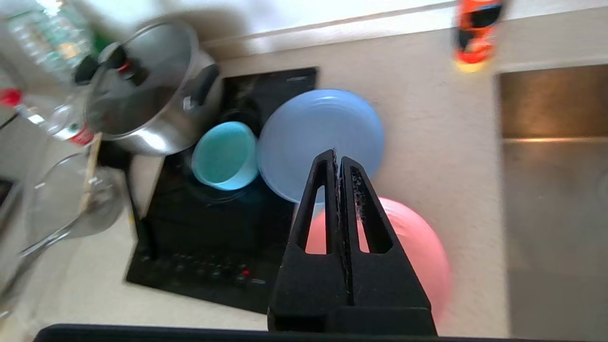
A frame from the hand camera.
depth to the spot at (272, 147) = 527 mm
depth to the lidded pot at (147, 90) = 561 mm
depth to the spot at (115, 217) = 614 mm
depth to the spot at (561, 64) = 416 mm
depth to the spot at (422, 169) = 437 mm
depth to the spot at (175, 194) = 582 mm
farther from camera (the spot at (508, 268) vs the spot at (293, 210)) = the spot at (293, 210)
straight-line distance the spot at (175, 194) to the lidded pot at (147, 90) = 197 mm
